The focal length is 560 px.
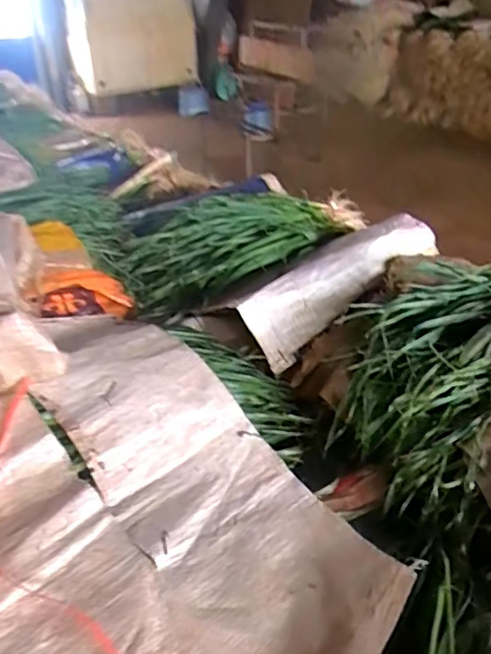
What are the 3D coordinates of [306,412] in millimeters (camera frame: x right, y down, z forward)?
(112, 156, 1020)

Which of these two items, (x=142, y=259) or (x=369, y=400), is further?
(x=142, y=259)

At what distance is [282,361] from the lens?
1087 mm

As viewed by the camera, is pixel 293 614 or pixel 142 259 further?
pixel 142 259

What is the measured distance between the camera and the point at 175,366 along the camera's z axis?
3.030ft

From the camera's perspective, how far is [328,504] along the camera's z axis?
82.8 cm

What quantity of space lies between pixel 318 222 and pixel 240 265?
0.30m

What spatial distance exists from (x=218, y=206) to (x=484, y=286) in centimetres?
59.0

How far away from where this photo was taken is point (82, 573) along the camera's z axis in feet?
2.31

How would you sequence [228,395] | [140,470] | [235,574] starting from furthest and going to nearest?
[228,395] → [140,470] → [235,574]

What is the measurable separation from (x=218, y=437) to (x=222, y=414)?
3.9 cm

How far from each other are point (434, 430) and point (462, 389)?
0.247 feet

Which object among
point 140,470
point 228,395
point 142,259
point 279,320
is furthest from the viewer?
point 142,259

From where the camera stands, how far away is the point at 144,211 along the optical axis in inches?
53.79

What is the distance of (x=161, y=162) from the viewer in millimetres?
1650

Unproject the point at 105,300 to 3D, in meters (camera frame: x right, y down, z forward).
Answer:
(-0.300, -0.057, 1.194)

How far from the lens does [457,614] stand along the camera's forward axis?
2.190 ft

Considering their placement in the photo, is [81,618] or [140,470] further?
[140,470]

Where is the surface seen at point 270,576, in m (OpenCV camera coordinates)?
(0.032, 0.318, 0.715)

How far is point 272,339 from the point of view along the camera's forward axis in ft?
3.51

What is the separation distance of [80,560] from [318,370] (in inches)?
20.13

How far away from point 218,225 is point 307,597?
787 mm

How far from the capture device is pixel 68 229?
1.22 meters
